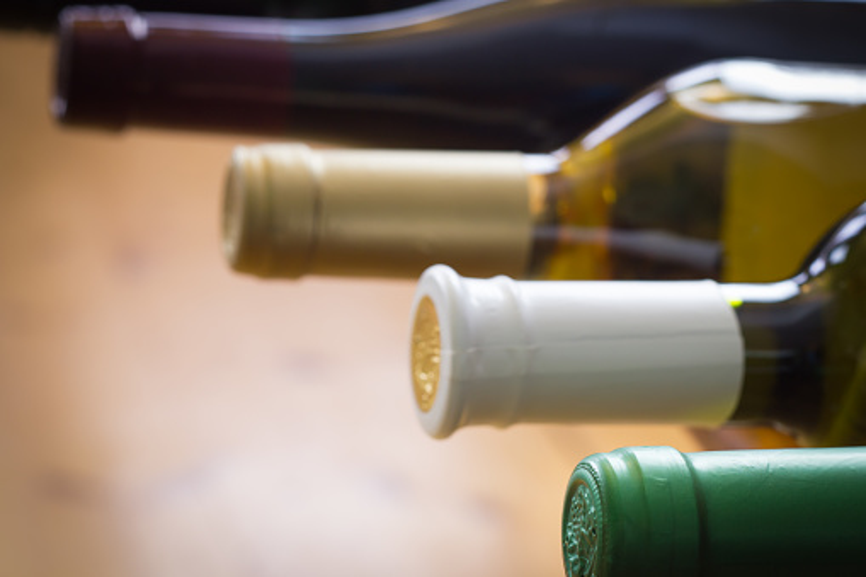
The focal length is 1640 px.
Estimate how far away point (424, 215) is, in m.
0.390
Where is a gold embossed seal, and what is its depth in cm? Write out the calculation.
Pixel: (426, 354)
Opposite edges: (426, 297), (426, 411)
Size in the image = 411 - 297 = 114 px
True size ~ 2.3 cm
Distance = focal length * true size / size in the image = 1640 * 2.3 / 114 = 33.1 cm
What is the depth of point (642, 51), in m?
0.507
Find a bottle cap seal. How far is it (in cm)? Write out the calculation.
Pixel: (572, 351)
Opposite edges: (412, 351), (742, 354)
Size in the image = sqrt((742 - 412)**2 + (354 - 351)**2) = 330 px
True size ~ 6.4 cm
Distance = focal length * true size / size in the image = 1640 * 6.4 / 330 = 31.8 cm
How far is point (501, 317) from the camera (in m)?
0.310
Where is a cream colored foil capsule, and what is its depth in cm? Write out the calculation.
Pixel: (376, 213)
Opposite edges: (227, 210), (529, 213)
Size in the image = sqrt((529 - 227)**2 + (213 - 210)**2) = 302 px
True size ~ 7.2 cm
Distance = focal length * true size / size in the image = 1640 * 7.2 / 302 = 39.1 cm
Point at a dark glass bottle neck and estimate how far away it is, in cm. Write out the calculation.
Pixel: (780, 351)
Opposite edges: (778, 283), (783, 426)
Size in the image = sqrt((783 - 778)**2 + (426 - 283)**2) = 143 px
True size ~ 3.1 cm
Distance = focal length * true size / size in the image = 1640 * 3.1 / 143 = 35.6 cm
